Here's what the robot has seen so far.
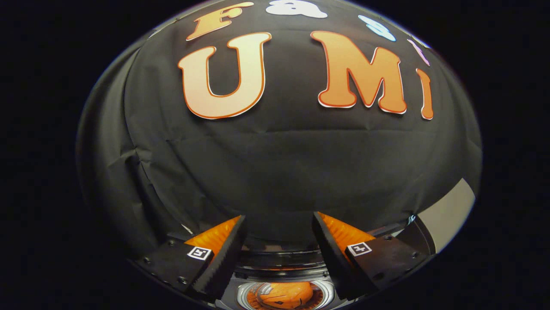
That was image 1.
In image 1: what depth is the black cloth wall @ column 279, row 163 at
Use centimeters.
Roughly 46.9 cm
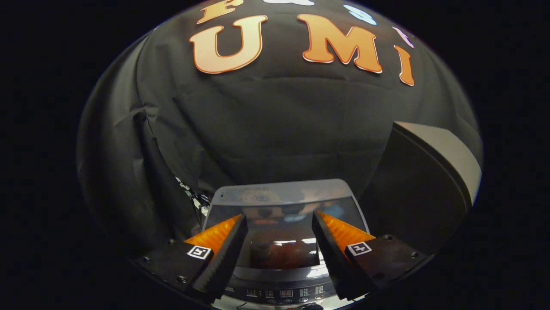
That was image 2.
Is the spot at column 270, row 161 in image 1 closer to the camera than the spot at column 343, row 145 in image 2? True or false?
True
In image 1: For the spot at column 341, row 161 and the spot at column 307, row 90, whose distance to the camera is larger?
The spot at column 341, row 161
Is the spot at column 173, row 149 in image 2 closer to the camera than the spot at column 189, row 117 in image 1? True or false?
False
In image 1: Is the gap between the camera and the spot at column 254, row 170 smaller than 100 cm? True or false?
True
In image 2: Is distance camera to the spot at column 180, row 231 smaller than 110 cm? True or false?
True
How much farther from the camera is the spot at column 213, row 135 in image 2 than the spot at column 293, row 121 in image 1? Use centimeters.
19.7 cm
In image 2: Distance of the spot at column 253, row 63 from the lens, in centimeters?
Roughly 39.6 cm
